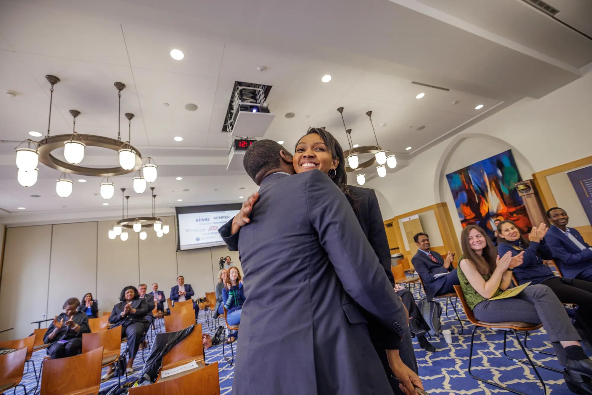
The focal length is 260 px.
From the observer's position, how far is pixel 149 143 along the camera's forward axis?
18.2 ft

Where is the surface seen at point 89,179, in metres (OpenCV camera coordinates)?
(-5.30, -0.45, 6.75)

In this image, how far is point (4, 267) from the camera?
9.00 m

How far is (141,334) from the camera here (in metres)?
4.43

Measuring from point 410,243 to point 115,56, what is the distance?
998cm

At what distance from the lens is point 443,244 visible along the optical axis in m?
8.48

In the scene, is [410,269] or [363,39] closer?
[363,39]

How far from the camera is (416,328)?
328 centimetres

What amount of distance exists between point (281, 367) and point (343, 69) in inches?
172

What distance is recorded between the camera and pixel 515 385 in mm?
2117

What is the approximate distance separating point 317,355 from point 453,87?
5536mm

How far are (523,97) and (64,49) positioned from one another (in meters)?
8.30

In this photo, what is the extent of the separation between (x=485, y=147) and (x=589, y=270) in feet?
18.4

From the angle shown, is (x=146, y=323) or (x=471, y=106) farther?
(x=471, y=106)

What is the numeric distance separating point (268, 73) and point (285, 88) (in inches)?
19.2

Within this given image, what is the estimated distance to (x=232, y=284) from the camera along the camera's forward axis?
4.34 meters

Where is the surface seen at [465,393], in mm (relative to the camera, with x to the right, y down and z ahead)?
(1377, 1588, 2133)

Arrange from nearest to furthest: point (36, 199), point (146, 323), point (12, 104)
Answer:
point (12, 104)
point (146, 323)
point (36, 199)

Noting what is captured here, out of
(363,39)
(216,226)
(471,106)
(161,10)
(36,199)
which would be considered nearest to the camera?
(161,10)

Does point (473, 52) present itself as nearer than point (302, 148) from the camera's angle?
No

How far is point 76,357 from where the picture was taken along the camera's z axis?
2453 millimetres

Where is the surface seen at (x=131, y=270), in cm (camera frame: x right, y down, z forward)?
(-630, 279, 1007)

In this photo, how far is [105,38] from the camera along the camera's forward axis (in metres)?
3.05
